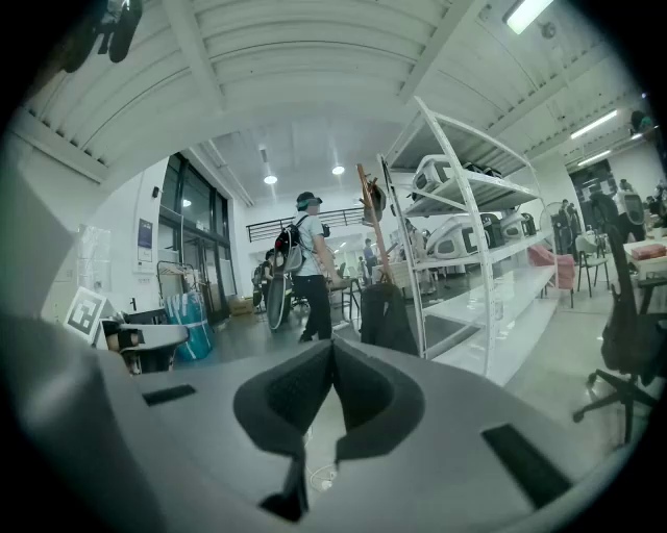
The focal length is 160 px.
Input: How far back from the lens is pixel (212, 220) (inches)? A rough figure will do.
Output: 171 inches
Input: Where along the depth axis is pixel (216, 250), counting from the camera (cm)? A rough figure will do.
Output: 434 centimeters
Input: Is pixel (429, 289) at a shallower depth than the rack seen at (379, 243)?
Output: No
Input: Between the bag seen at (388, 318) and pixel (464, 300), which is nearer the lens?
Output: The bag seen at (388, 318)
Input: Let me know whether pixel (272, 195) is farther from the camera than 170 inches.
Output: Yes
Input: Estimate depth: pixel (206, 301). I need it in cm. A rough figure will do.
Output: 342 centimeters
